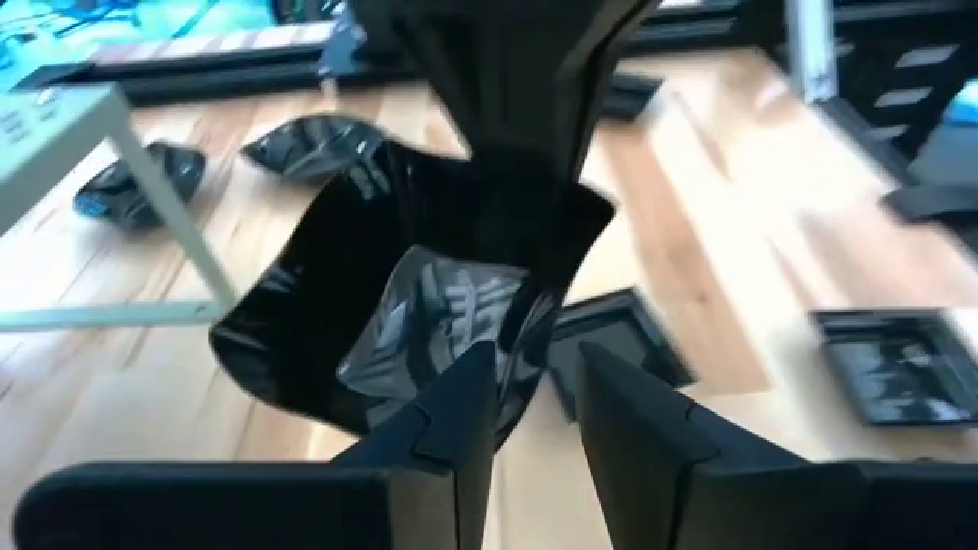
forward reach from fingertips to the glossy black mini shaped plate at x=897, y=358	10.9 centimetres.
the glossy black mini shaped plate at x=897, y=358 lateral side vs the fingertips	Right.
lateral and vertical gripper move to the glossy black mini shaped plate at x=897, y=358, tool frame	Right: 18.1 centimetres, down: 5.8 centimetres.
